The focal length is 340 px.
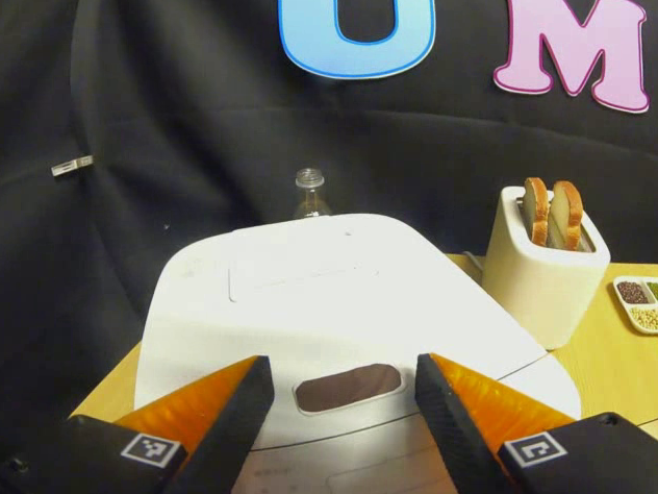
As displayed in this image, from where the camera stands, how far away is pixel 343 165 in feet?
1.960

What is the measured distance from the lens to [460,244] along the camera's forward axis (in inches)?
24.95

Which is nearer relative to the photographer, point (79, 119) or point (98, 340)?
point (79, 119)

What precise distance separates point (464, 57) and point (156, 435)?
628 mm

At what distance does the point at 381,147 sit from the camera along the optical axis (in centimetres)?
56.5

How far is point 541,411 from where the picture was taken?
0.089m

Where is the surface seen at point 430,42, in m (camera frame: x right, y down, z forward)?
(0.169, -0.387, 0.441)

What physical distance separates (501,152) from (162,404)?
61.5 centimetres

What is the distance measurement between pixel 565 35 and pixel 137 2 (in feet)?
2.913

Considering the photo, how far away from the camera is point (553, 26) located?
355 millimetres

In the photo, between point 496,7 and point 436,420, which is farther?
point 496,7

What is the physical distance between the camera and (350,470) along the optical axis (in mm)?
116

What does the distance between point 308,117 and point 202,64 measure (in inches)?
10.24

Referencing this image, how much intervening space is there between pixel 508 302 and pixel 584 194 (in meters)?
0.385

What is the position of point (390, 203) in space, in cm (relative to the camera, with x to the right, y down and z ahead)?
(11.7, -9.2, 61.8)

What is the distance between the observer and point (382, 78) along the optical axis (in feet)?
1.627

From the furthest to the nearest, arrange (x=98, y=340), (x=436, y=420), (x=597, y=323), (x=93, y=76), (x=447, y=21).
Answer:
1. (x=98, y=340)
2. (x=93, y=76)
3. (x=447, y=21)
4. (x=597, y=323)
5. (x=436, y=420)

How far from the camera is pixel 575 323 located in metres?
0.321

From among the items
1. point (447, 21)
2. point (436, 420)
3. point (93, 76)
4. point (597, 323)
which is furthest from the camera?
point (93, 76)

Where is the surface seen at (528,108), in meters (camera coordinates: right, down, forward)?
(0.350, -0.269, 0.461)

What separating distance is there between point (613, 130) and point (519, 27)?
11.37 inches

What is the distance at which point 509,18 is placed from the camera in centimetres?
37.4

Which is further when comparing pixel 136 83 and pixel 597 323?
pixel 136 83
